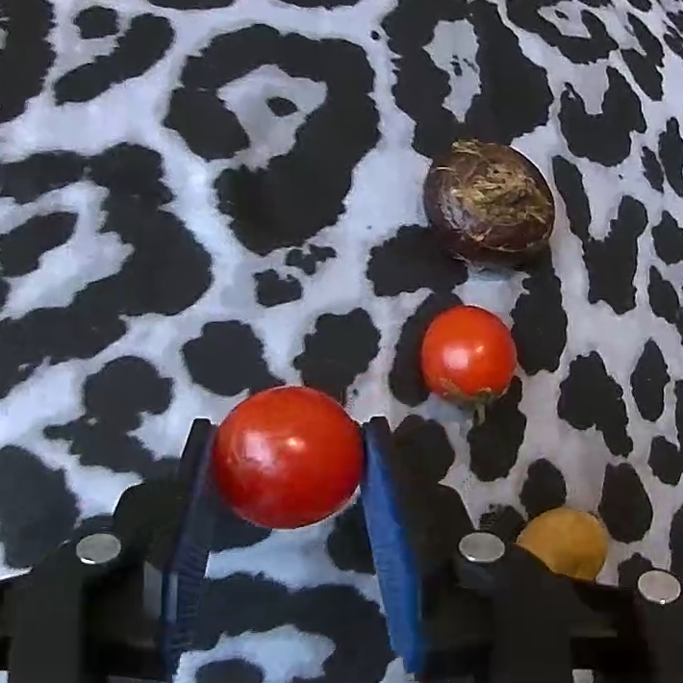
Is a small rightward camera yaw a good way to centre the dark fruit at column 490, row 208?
yes
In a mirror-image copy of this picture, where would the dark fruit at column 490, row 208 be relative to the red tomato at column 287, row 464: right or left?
left
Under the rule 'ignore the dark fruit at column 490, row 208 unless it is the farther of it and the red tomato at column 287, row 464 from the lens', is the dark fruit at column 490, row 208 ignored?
no
